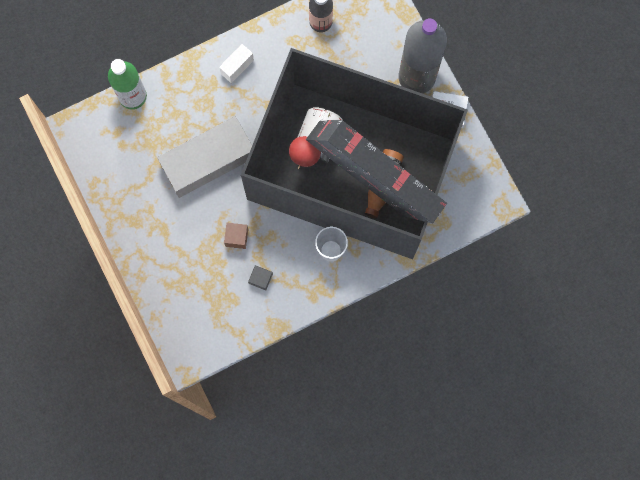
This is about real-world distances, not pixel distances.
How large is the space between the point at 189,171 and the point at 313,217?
11.67 inches

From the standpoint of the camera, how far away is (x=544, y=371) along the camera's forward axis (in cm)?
348.8

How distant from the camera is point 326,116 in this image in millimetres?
2575

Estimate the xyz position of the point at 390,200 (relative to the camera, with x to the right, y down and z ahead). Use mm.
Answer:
(151, -85, 2477)

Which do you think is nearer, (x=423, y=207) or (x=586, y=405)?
(x=423, y=207)

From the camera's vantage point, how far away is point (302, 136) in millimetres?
2516

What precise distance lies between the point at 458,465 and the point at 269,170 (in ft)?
4.140

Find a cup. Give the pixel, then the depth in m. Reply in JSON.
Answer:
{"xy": [331, 243], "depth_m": 2.605}

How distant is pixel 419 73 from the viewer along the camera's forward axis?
254.2 cm

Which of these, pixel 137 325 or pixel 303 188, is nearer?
pixel 137 325

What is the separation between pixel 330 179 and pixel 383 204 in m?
0.139

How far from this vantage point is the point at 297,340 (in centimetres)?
350.6

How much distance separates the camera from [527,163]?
3619mm

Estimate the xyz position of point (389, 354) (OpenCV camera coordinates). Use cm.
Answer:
(21.0, 34.7, 349.8)

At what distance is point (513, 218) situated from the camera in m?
2.621

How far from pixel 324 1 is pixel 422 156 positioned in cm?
41.4

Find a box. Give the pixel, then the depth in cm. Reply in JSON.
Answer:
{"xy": [376, 170], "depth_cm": 233.6}

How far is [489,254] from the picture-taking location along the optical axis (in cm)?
356.0

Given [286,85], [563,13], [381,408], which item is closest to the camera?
[286,85]
